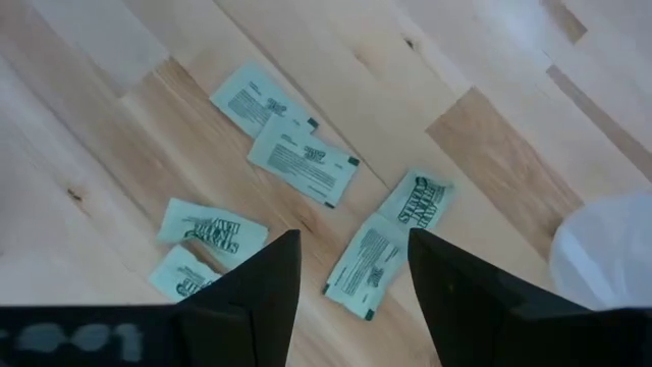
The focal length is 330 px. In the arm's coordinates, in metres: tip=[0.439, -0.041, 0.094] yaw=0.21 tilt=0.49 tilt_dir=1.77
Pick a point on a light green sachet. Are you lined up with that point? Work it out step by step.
Light green sachet: pixel (250, 98)
Where the gripper would land: (344, 238)
Offset right in the picture ≈ -0.060 m
Offset up in the picture ≈ 0.088 m
Picture right, in the arm's axes = (cos(yaw), sin(yaw)) = (cos(0.21), sin(0.21)) = (0.978, 0.208)
Picture up, in the arm's axes = (-sin(yaw), cos(yaw)) = (-0.208, 0.978)
Move = offset right × picture right + offset up × picture up = -0.060 × (0.978, 0.208) + 0.088 × (-0.208, 0.978) = (-0.077, 0.074) m
Target = tip + move = (0.439, -0.041) + (-0.077, 0.074) = (0.362, 0.033) m
Length of the move = √((-0.077)² + 0.074²) = 0.107 m
Lined up (within 0.02 m)? 0.107 ≥ 0.02, so no
